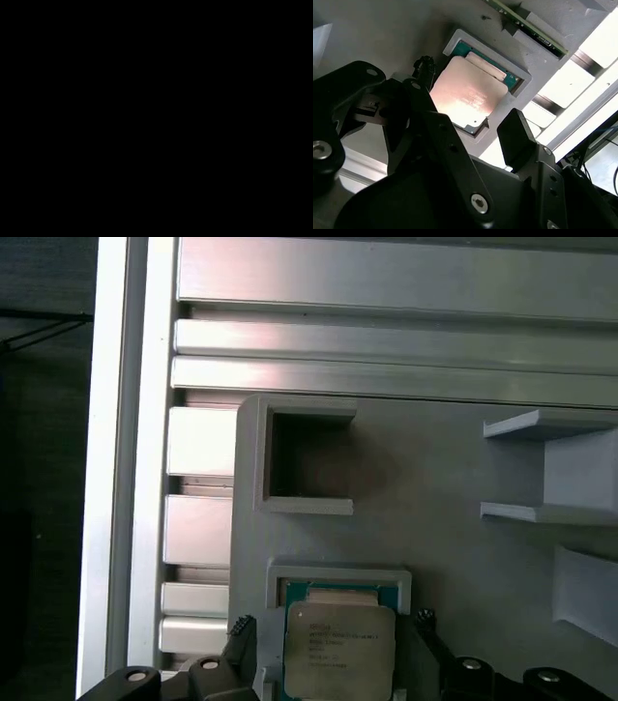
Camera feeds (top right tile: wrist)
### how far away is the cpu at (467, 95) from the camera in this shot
0.146 m

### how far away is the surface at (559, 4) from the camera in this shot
0.132 m

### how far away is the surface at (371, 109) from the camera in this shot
0.101 m

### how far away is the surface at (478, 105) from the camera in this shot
0.151 m

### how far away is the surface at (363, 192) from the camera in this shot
0.063 m

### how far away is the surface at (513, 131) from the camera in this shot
0.143 m

